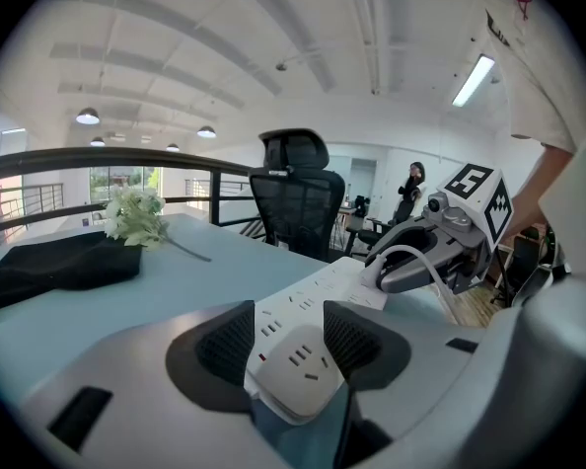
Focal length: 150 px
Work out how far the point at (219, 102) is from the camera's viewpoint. Around 134.8 in.
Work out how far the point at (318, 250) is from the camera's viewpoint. Around 29.5 in.
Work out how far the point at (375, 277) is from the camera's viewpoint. Around 6.2 in.
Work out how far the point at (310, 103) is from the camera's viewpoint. Around 121.2 in.
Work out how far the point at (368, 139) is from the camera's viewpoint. Around 108.8 in.
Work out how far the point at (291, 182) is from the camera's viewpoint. Around 24.6 in.
